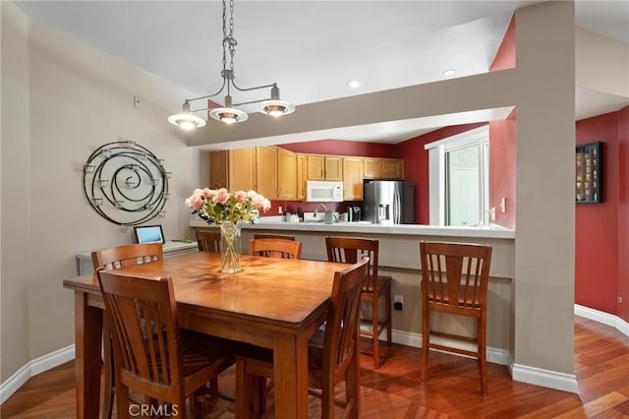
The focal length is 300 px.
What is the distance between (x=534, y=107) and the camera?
2133mm

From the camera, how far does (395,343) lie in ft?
9.22

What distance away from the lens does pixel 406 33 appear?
2.58m

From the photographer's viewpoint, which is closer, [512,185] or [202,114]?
[512,185]

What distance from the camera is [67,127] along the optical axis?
2580 mm

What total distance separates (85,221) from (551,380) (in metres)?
3.96

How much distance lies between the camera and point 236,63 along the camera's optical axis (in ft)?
10.1

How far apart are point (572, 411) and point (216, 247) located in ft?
9.82

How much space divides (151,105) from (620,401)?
4.70m

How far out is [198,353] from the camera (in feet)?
4.95

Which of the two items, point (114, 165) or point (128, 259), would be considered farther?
point (114, 165)

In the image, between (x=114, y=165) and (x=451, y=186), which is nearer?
(x=114, y=165)

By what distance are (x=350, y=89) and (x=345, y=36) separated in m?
1.23

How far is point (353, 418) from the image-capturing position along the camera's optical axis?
1678mm

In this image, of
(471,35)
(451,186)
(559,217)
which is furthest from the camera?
(451,186)

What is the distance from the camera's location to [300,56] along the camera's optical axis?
9.80 ft

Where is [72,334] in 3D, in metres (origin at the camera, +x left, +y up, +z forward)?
(2.12, -1.10, 2.62)

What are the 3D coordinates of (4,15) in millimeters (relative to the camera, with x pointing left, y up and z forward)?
(2172, 1360, 2096)

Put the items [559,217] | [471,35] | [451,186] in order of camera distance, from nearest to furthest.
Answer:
1. [559,217]
2. [471,35]
3. [451,186]

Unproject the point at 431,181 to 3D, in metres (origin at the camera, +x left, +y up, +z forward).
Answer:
(-2.13, 0.51, 5.43)

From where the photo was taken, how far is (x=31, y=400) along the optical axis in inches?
80.1

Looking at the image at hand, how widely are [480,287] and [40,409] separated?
3.02 meters

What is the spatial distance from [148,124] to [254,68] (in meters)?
1.30
